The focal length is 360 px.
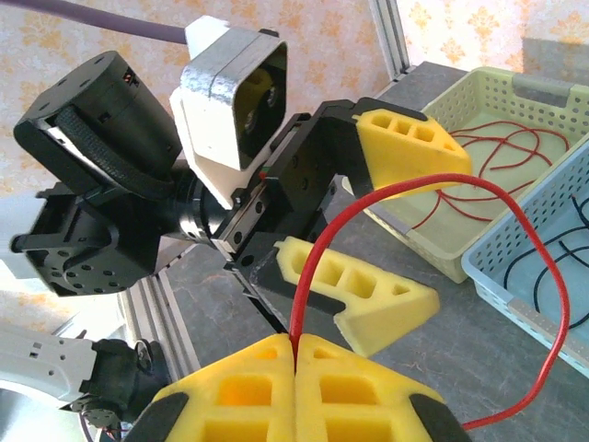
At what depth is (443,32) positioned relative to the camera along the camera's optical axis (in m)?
0.68

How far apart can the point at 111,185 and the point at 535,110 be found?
563 mm

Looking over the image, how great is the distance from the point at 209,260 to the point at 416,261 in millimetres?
375

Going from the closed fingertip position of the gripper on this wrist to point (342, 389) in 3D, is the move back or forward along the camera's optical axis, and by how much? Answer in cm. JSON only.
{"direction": "back", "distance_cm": 2.2}

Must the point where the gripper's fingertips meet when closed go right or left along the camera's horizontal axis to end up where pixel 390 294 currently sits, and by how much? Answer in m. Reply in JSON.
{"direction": "right", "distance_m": 0.033}

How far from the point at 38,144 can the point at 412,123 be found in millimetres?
196

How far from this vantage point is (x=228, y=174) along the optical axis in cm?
17.4

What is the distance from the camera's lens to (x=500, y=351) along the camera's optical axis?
385 mm

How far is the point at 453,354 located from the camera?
402 mm

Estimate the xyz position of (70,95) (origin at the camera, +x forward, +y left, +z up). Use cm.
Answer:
(17.2, 11.0, 5.9)

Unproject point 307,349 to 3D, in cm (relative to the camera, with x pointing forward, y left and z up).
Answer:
(8.1, -0.2, -3.0)

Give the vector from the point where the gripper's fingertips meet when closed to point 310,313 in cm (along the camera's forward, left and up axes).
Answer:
(3.9, -0.4, 0.0)

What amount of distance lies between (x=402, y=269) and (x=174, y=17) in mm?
527

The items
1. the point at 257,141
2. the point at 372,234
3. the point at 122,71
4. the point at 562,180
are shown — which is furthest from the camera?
the point at 372,234

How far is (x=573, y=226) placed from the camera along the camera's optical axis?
42.6 centimetres

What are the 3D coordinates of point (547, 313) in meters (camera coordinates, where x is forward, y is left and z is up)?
(0.385, -0.269, -0.103)

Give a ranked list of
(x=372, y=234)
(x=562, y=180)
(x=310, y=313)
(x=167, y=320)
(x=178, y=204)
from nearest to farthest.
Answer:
(x=310, y=313) < (x=178, y=204) < (x=562, y=180) < (x=372, y=234) < (x=167, y=320)

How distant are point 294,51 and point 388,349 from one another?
567mm

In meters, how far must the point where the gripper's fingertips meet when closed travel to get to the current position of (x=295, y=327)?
0.009

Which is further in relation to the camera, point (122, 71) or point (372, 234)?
point (372, 234)

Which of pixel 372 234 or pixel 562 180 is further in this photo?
pixel 372 234

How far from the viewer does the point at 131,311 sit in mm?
680

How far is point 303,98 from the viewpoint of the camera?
76.3 centimetres

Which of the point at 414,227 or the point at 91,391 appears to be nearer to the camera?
the point at 91,391

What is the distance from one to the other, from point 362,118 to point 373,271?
9.4 centimetres

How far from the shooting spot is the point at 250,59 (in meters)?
0.13

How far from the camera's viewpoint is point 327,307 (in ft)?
0.42
